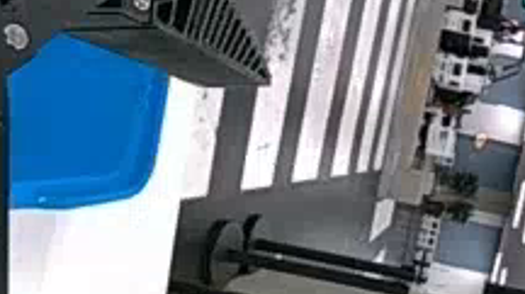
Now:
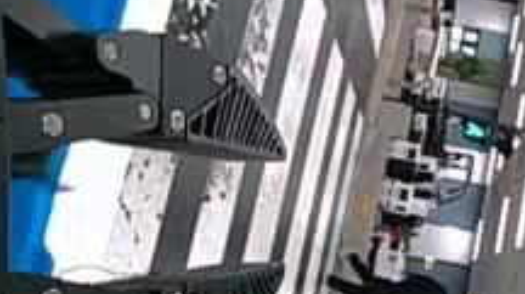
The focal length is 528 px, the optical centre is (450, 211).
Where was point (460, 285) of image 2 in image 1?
[509, 165]
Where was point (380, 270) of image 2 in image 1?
[431, 147]
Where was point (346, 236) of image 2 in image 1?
[399, 109]
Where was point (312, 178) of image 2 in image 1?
[367, 42]
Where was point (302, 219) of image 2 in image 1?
[358, 86]
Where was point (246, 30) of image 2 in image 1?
out of view
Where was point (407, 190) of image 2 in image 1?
[460, 65]
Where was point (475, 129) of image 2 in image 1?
out of view
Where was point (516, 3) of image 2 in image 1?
out of view
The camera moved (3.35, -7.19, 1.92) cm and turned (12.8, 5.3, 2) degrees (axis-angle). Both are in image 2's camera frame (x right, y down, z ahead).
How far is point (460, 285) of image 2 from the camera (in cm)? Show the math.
Match in image 1: (509, 165)
Lens distortion: small
Corrected for the turn = (509, 165) rotated by (-12.8, -5.3, -2) degrees = (460, 282)
Shift in y = 282 - 285 = -3 px, too small to triangulate
Depth by eye ≈ 1171.9 cm
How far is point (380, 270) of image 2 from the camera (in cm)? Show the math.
Match in image 1: (431, 147)
Lens distortion: small
Corrected for the turn = (431, 147) rotated by (-12.8, -5.3, -2) degrees = (382, 267)
Shift in y = 267 - 270 = -3 px, too small to triangulate
Depth by eye ≈ 921.6 cm
